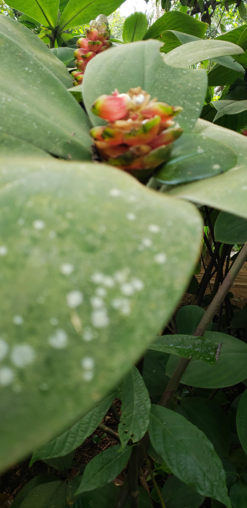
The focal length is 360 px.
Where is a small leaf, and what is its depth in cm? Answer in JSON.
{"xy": [74, 433], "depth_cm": 39.7}
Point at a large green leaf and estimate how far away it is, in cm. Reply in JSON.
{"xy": [146, 77], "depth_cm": 29.0}
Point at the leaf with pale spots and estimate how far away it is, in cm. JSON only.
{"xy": [133, 408], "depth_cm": 39.0}
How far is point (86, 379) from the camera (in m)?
0.14
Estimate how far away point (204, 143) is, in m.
0.24
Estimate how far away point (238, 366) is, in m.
0.53
